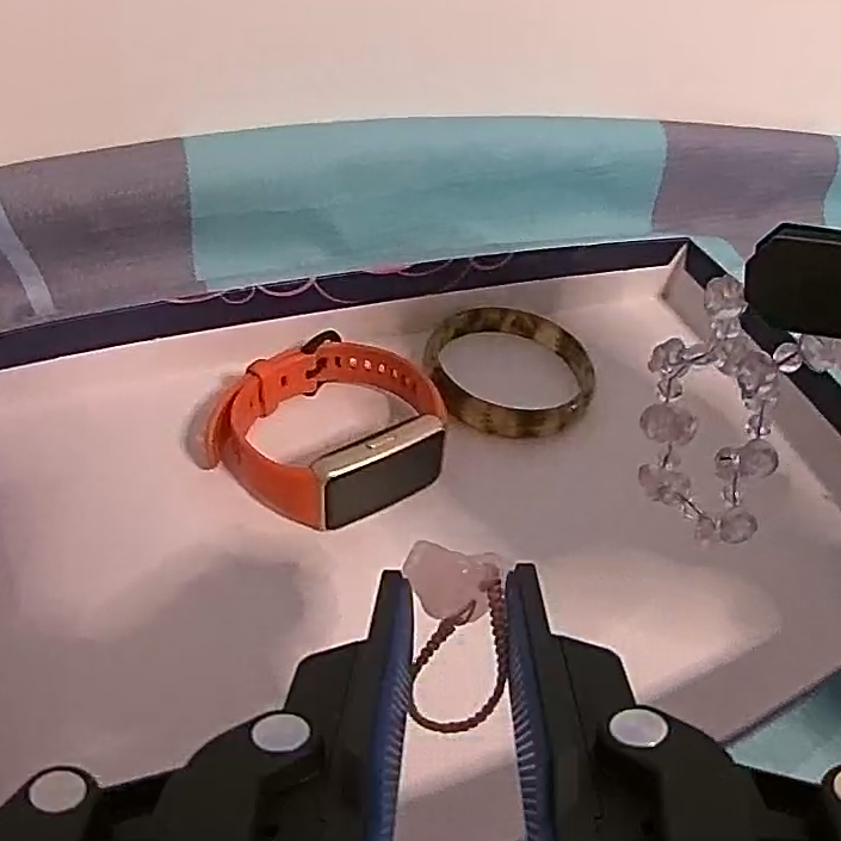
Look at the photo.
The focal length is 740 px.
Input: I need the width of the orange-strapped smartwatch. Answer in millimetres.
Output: 68 millimeters
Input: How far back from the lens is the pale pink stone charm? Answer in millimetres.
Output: 125 millimeters
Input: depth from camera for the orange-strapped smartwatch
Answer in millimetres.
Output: 203 millimeters
